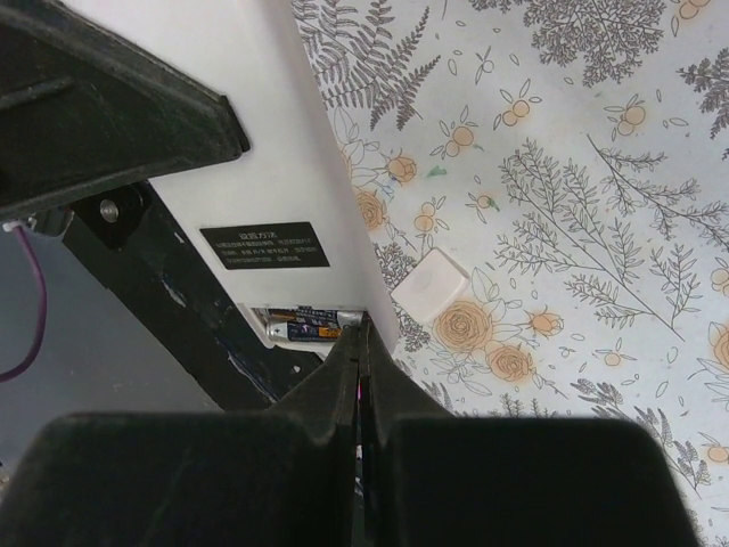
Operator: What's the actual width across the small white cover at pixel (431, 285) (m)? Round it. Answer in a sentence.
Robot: The width across the small white cover at pixel (431, 285) works out to 0.03 m.
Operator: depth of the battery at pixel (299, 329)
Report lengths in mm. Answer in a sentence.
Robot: From the lens, the battery at pixel (299, 329) is about 158 mm away.
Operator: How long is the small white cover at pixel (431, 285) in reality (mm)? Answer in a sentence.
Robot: The actual length of the small white cover at pixel (431, 285) is close to 49 mm.
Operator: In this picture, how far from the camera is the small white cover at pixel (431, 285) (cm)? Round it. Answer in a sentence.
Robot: The distance between the lens and the small white cover at pixel (431, 285) is 31 cm.
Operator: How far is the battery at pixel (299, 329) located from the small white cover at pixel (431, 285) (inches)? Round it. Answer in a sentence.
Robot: The distance of the battery at pixel (299, 329) from the small white cover at pixel (431, 285) is about 7 in.
